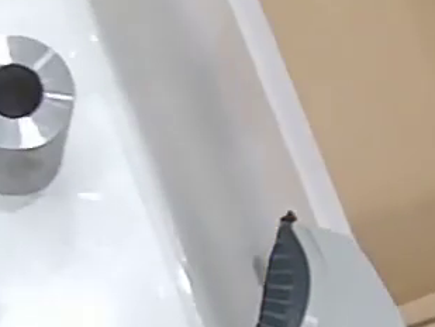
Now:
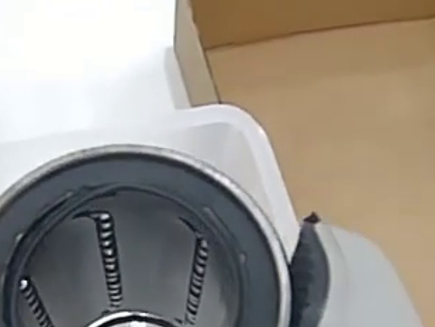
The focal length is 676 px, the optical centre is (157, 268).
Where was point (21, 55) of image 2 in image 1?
out of view
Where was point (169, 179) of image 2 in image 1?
moved
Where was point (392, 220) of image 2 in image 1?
out of view
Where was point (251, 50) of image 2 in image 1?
out of view
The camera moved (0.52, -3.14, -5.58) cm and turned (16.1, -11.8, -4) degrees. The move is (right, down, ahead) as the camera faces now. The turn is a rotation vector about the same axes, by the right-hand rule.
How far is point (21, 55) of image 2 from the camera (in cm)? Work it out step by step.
In image 1: out of view, so can't triangulate
Depth by eye ≈ 41.2 cm
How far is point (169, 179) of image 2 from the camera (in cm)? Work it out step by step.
In image 1: it moved, so can't triangulate
Depth by eye ≈ 11.5 cm
